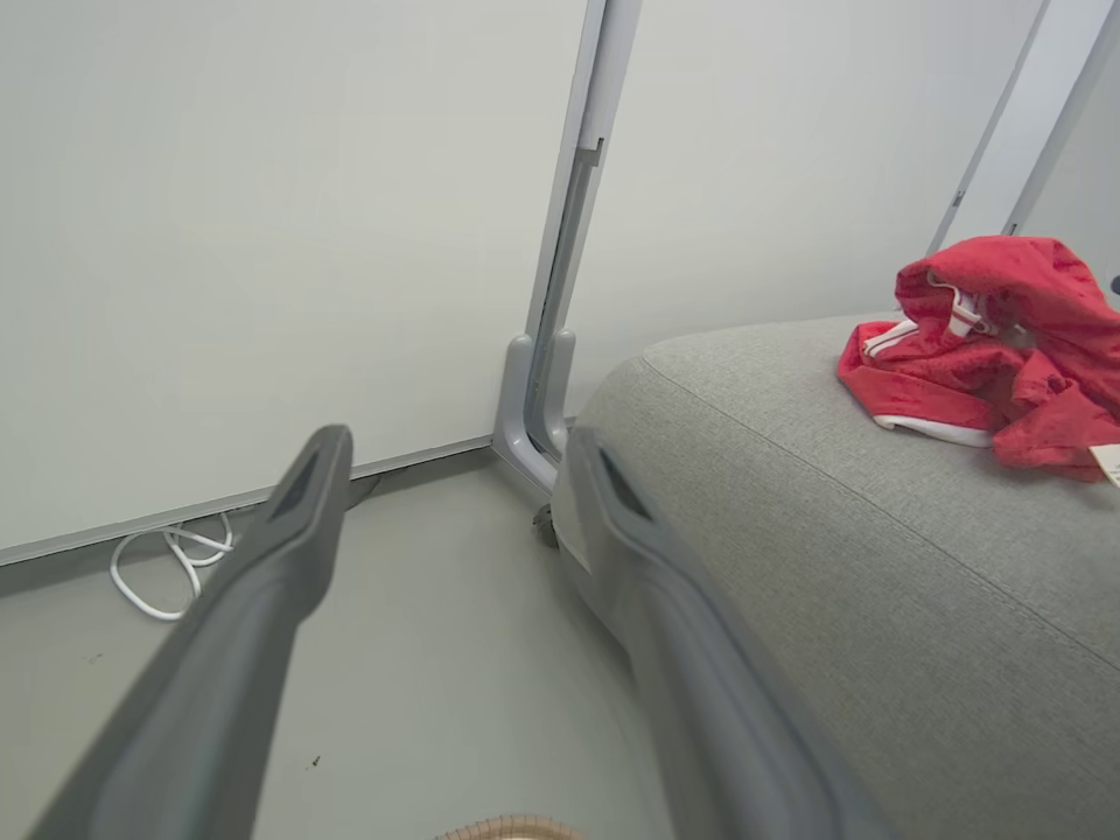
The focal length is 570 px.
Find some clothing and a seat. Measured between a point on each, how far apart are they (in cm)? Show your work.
Clothing: at (1003, 349), depth ≈ 37.3 cm
Seat: at (898, 560), depth ≈ 34.2 cm
Difference across the image ≈ 16.5 cm
Depth difference = 37.3 - 34.2 = 3.1 cm
Distance = √(difference across the image² + depth difference²) = √(16.5² + 3.1²) = 16.8 cm
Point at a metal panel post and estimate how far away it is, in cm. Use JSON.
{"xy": [550, 407], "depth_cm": 87.9}
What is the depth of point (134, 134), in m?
0.456
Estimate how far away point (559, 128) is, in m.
0.663
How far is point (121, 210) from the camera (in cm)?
47.6
